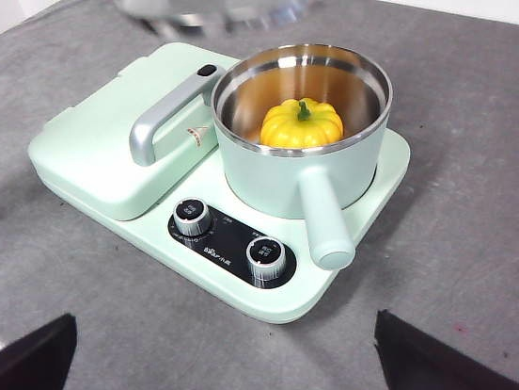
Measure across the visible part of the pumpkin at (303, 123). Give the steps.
Physical span ≈ 7.6 cm
Edge pixels: (262, 123), (342, 123)
Apparent span = 342 - 262 = 80 px
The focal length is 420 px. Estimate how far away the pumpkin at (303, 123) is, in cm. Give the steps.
Depth = focal length · physical span / apparent span = 420 · 7.6 / 80 = 39.9 cm
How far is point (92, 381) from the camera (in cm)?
38.1
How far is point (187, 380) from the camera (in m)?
0.371
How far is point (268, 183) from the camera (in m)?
0.368
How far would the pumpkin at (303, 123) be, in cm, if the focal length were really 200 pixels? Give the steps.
Depth = focal length · physical span / apparent span = 200 · 7.6 / 80 = 19.0 cm
